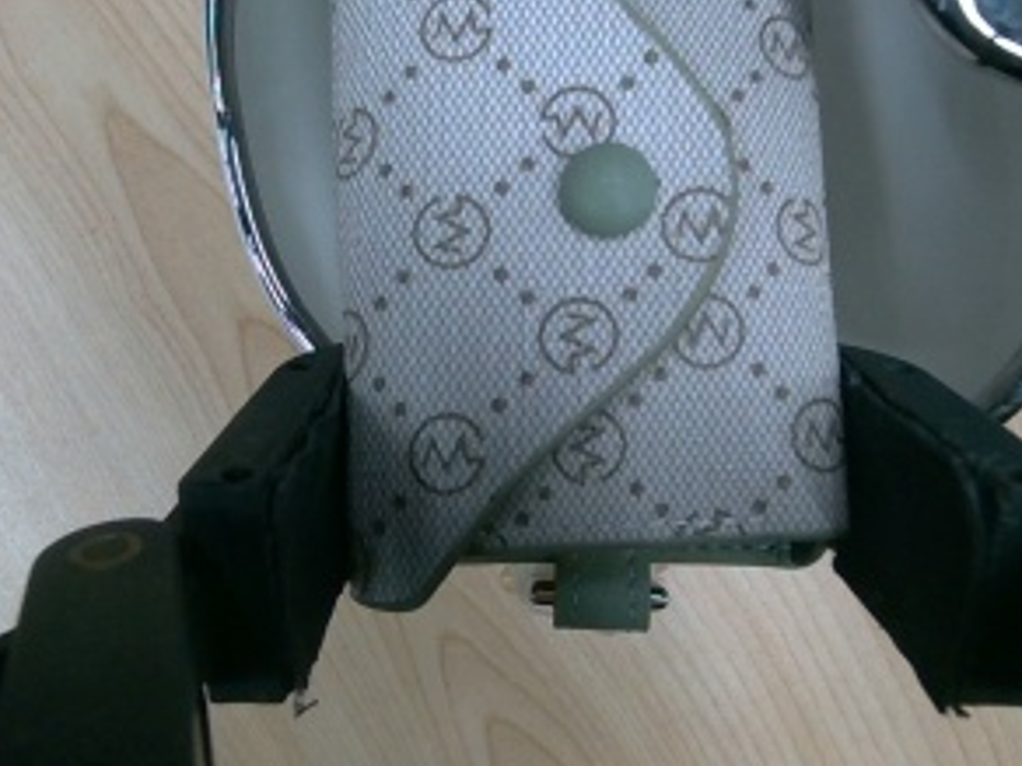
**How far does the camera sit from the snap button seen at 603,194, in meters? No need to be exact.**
About 0.08 m

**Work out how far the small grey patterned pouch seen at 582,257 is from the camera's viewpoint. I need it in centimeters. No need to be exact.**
About 8 cm

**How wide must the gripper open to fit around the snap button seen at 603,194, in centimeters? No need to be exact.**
About 1 cm

